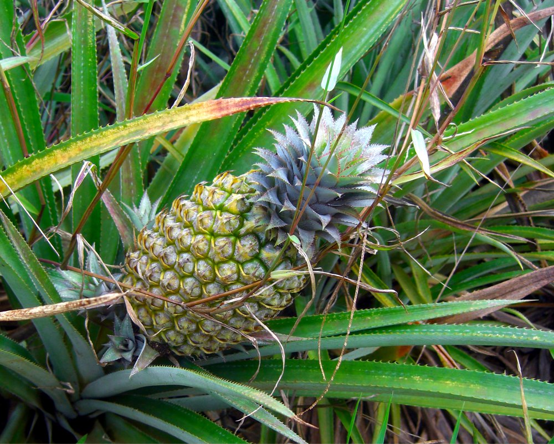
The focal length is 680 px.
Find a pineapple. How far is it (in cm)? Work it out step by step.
Pixel: (250, 235)
Edges: (145, 326), (372, 127)
Size in pixels = √((372 - 145)² + (326 - 127)²) = 302 px
True size ≈ 24.9 cm
Distance = focal length · true size / size in pixels = 680 · 24.9 / 302 = 56.1 cm
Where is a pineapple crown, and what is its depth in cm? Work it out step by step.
Pixel: (326, 190)
Edges: (268, 228), (373, 125)
Size in pixels = √((373 - 268)² + (228 - 125)²) = 147 px
True size ≈ 12.1 cm
Distance = focal length · true size / size in pixels = 680 · 12.1 / 147 = 56.0 cm
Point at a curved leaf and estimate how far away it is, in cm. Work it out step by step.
Pixel: (177, 378)
Edges: (91, 383), (293, 414)
Size in pixels = √((293 - 91)² + (414 - 383)²) = 204 px
True size ≈ 16.5 cm
Distance = focal length · true size / size in pixels = 680 · 16.5 / 204 = 55.0 cm
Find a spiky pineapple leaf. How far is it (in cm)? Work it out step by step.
Pixel: (375, 318)
Edges: (272, 330), (513, 301)
Size in pixels = √((513 - 272)² + (330 - 301)²) = 243 px
True size ≈ 21.7 cm
Distance = focal length · true size / size in pixels = 680 · 21.7 / 243 = 60.7 cm
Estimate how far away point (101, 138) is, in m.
0.524
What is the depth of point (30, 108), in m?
0.677
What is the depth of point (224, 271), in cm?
55.3
